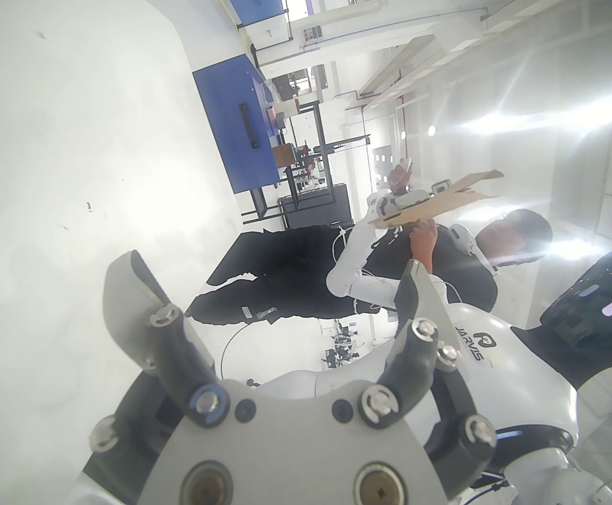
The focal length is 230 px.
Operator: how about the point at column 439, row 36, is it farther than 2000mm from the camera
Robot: yes
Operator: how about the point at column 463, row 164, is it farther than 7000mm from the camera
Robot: no
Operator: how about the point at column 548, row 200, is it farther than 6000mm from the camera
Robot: no
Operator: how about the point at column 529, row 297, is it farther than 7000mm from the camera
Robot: no
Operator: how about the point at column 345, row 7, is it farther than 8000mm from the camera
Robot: no
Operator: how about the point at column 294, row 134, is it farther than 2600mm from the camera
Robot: yes
